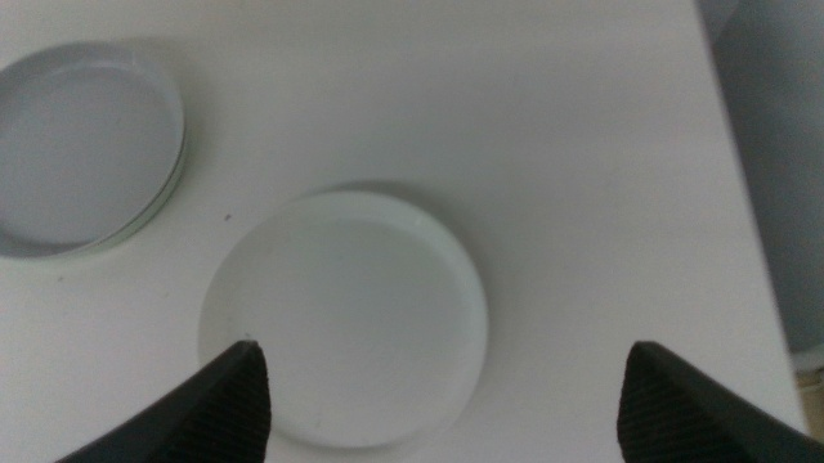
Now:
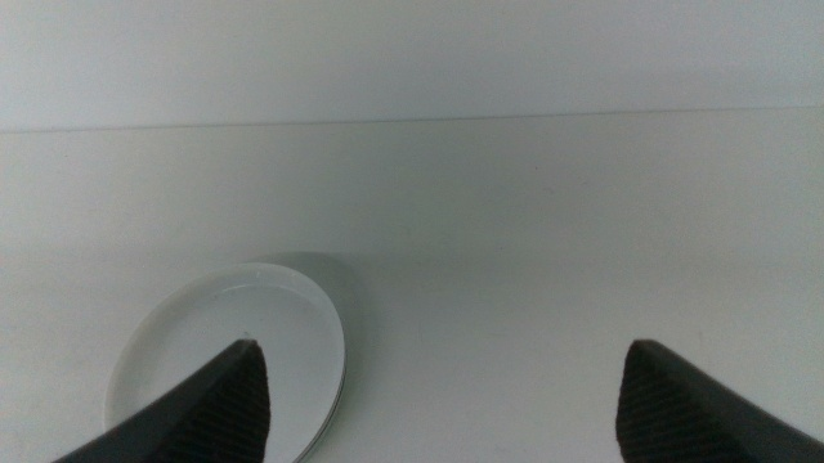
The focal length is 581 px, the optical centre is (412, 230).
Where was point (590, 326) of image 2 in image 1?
[434, 69]
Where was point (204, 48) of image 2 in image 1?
out of view
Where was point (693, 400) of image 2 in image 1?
on the gripper
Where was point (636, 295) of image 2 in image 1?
[476, 38]
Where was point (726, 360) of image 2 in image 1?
[551, 86]
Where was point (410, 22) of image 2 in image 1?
out of view
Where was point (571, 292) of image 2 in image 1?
[416, 41]
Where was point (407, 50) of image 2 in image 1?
out of view
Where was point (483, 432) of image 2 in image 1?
[336, 167]
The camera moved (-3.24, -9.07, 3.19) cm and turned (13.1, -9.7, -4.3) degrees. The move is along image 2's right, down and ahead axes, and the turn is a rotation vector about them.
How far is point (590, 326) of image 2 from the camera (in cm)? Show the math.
In image 1: (434, 69)
Lens distortion: small
Without the rotation = (434, 69) rotated by (-13.1, 9.7, 4.3) degrees = (539, 210)
Parallax in y = 210 - 326 = -116 px
Pixels from centre = 210 - 230 = -20 px
Depth = (focal length * move down - pixels from centre * move ahead) / parallax = (581 * (-9.07) - (-20) * 3.19) / (-116) = (-5269.67 - (-63.8)) / (-116) = -5205.87 / (-116) = 44.9 cm
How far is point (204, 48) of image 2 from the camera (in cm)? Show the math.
In image 1: out of view, so can't triangulate
Depth by eye ~ 58.9 cm
